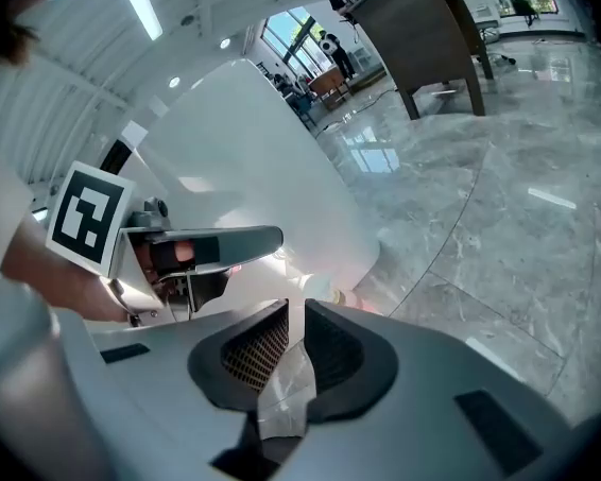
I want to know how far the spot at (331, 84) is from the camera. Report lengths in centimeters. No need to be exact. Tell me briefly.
Its depth is about 229 centimetres.
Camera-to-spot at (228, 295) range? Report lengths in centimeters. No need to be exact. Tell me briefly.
Roughly 30 centimetres.
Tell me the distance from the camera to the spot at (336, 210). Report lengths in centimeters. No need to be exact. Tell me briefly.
33 centimetres from the camera.
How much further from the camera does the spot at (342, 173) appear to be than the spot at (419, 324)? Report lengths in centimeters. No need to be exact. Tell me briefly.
59 centimetres more distance.
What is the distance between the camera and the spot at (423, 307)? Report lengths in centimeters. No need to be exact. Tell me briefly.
About 31 centimetres from the camera.
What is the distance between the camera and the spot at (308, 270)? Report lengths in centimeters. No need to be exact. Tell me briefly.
The camera is 35 centimetres from the spot at (308, 270).
